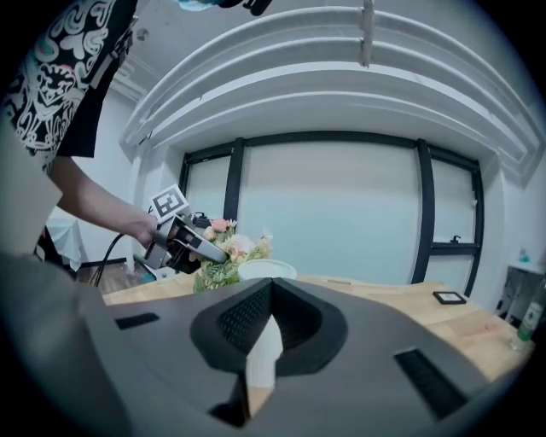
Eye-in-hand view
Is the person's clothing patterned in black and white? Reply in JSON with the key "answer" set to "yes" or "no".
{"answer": "yes"}
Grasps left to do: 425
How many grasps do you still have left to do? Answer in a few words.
425 grasps
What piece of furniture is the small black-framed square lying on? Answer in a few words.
on the wooden table
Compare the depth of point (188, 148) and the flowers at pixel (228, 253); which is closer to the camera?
The flowers at pixel (228, 253)
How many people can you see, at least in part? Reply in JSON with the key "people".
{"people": 1}
